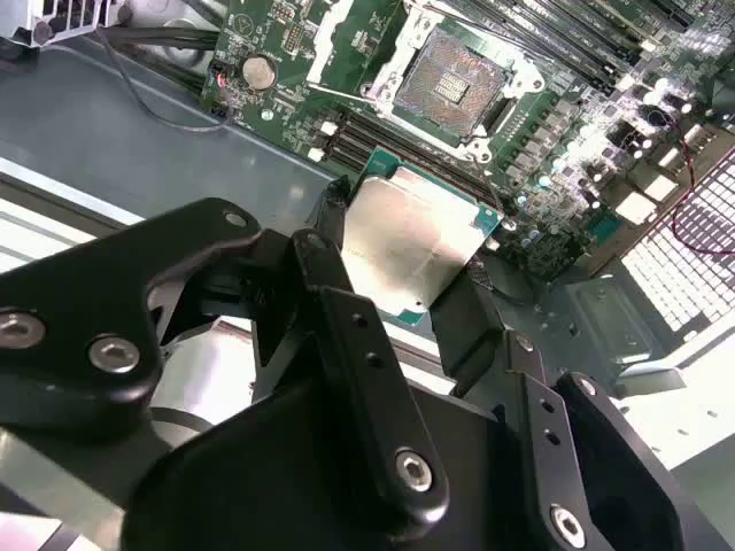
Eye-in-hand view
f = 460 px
> Compare pixel x=732, y=179 with pixel x=620, y=471: which one is closer to the camera?
Pixel x=620, y=471.
> Looking at this photo, is pixel x=273, y=59 or pixel x=640, y=460 farther from where the picture was taken?
Pixel x=273, y=59.
> Estimate the camera's range to pixel x=106, y=82. (in centimeters)
27.5 cm.
> camera to pixel x=198, y=219 distance pls
(in centimeters)
9.9 cm.
> Range to pixel x=433, y=479, in centimeters?
6.3 cm.
> Using depth, how far is pixel x=620, y=471 from pixel x=198, y=219, in centimeters?
10.4 cm.
> How much distance lies between pixel x=732, y=179 and pixel x=106, y=82, point to point, in centimeters?
38.5 cm.
